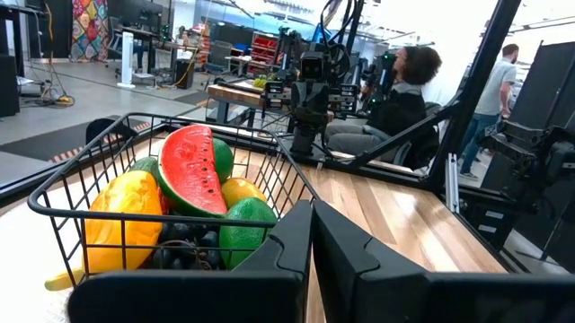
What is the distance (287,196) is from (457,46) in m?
5.096

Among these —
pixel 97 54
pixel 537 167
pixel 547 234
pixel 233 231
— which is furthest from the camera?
pixel 97 54

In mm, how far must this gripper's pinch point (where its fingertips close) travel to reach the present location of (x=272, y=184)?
492

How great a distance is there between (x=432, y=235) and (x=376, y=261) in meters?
0.545

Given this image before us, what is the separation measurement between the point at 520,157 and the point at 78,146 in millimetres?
3024

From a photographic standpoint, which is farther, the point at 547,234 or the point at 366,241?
the point at 547,234

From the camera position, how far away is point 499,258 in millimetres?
505

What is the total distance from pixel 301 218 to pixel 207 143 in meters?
0.320

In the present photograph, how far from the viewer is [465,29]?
14.331 feet

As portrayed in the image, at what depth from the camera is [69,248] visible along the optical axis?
317 mm

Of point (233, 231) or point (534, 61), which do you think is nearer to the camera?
point (233, 231)

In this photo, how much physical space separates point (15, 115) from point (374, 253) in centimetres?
397.3

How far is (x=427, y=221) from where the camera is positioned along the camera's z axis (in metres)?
0.590

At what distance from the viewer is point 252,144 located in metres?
0.772

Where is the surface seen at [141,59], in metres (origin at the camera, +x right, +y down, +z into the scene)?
(-2.652, -1.872, 5.175)

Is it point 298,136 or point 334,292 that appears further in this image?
point 298,136

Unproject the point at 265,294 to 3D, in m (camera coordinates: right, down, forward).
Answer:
(-0.003, 0.015, 0.034)

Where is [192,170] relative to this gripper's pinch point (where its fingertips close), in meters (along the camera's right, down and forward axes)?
(-0.125, -0.011, 0.235)

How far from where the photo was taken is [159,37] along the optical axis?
4997 mm

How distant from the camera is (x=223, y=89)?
176.5 cm

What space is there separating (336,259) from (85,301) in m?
0.053

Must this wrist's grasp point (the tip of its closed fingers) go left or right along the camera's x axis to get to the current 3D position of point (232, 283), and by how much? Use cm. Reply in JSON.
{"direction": "left", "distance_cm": 1.7}

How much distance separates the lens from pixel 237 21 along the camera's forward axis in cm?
502.4

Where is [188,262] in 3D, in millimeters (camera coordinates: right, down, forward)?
(-102, 100, 293)

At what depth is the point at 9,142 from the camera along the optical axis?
2.346 m

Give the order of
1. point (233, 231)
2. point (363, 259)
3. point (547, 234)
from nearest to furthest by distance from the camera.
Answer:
point (363, 259) < point (233, 231) < point (547, 234)

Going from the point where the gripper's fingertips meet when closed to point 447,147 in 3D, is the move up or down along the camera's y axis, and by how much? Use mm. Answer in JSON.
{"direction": "up", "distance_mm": 60}
